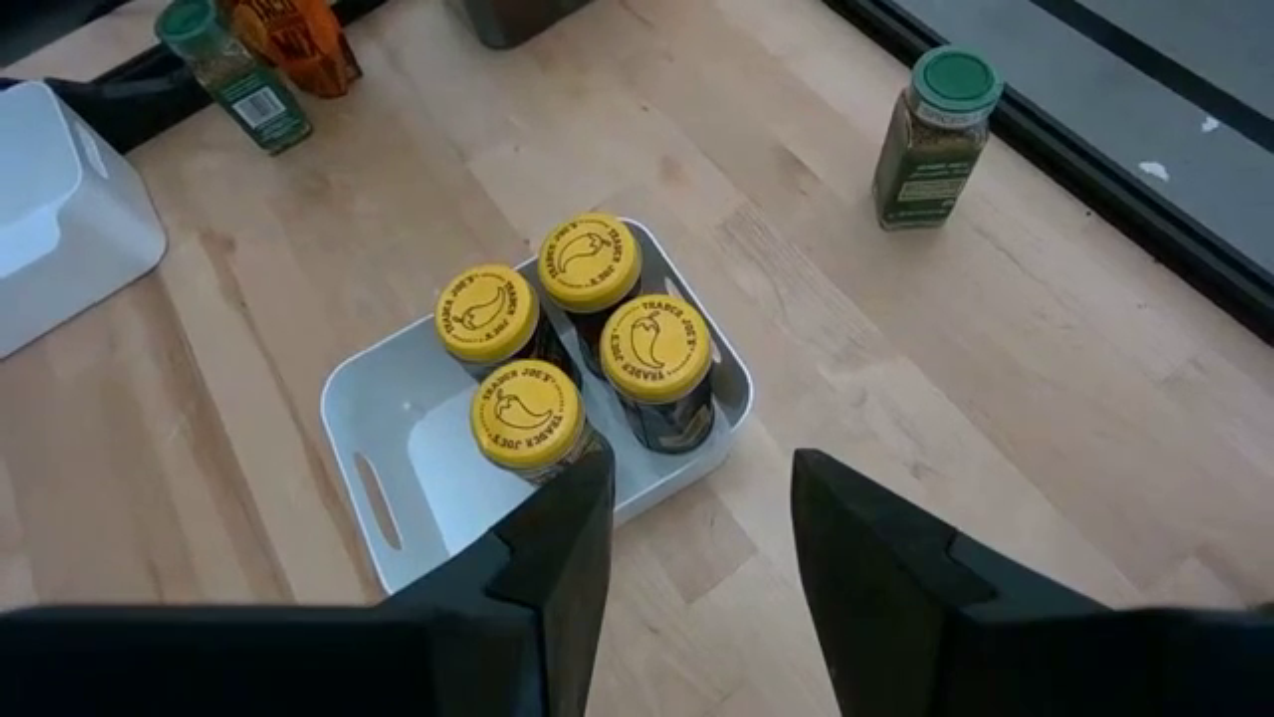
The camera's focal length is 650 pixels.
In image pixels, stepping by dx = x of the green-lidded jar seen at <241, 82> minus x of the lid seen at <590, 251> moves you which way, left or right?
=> left
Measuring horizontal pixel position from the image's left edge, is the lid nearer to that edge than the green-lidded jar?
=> no
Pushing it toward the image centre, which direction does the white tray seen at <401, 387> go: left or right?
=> right
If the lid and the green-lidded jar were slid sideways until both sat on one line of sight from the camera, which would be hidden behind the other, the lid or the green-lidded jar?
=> the green-lidded jar
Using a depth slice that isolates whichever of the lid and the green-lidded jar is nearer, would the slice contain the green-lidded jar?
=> no
